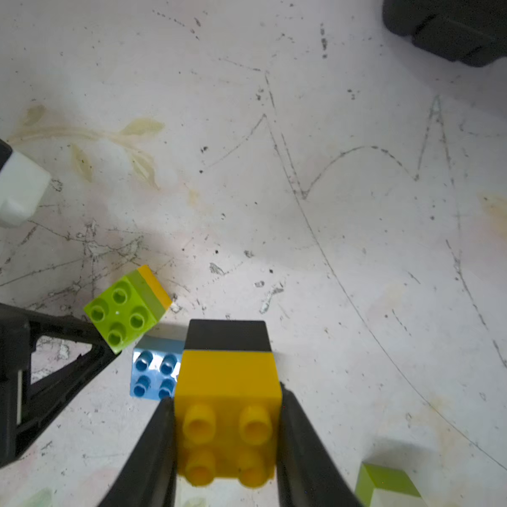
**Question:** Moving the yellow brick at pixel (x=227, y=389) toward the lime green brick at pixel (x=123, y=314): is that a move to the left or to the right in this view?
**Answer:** Left.

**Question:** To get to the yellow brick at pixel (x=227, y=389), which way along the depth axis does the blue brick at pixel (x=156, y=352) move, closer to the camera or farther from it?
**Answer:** Closer.

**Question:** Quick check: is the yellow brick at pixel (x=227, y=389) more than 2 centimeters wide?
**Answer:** Yes.

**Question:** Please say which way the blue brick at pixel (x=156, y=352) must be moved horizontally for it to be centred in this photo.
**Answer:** Right.

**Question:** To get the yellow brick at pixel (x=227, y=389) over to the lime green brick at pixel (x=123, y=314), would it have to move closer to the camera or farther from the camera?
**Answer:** Farther.

